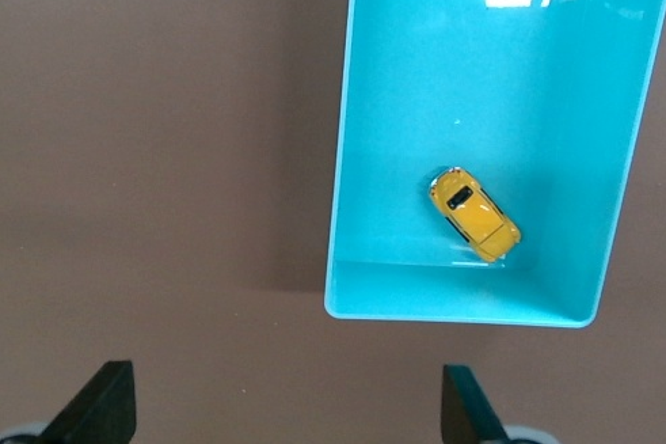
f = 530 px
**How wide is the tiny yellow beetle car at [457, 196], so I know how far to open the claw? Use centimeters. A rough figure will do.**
4 centimeters

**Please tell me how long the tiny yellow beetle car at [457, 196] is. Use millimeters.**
101 millimeters

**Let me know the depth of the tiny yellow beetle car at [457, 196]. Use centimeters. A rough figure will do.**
50 centimeters

